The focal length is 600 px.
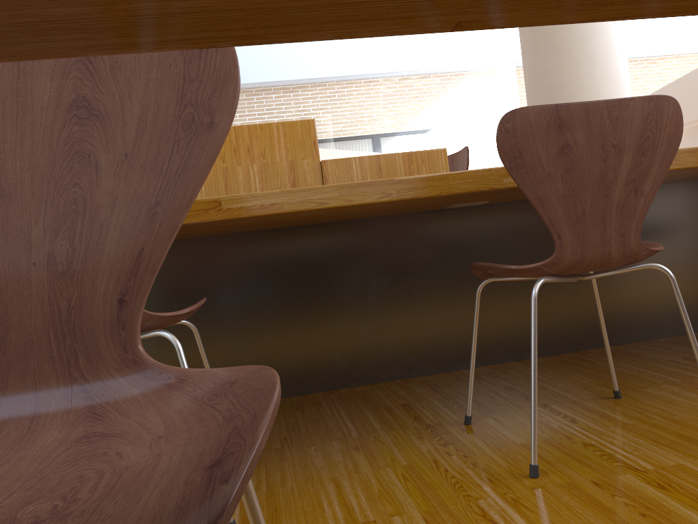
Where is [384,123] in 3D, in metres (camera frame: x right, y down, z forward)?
(0.41, -1.58, 6.88)

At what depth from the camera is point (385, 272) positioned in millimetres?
2039

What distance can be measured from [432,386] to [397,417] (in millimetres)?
314

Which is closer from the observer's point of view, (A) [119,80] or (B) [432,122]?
(A) [119,80]

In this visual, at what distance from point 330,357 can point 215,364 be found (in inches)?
14.8

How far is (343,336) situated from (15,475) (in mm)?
1684

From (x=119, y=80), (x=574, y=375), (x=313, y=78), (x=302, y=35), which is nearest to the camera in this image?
(x=302, y=35)

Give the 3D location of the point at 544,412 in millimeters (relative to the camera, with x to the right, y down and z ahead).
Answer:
(491, 377, 1514)

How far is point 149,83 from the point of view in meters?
0.50

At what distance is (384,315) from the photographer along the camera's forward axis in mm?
2040

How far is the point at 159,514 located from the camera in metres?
0.23

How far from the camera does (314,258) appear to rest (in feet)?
6.57

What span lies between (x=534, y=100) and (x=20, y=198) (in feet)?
8.11

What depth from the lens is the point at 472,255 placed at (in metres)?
2.09

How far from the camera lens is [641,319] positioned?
2190mm

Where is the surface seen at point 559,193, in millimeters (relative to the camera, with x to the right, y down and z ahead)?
(404, -131, 1158)

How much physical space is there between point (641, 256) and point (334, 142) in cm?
577

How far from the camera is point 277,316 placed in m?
1.98

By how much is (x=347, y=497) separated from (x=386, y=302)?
957 mm

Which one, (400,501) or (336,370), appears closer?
(400,501)

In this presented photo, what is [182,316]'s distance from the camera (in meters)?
1.12

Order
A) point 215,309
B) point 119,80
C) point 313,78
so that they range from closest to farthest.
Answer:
point 119,80 → point 215,309 → point 313,78

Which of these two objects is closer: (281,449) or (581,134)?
(581,134)
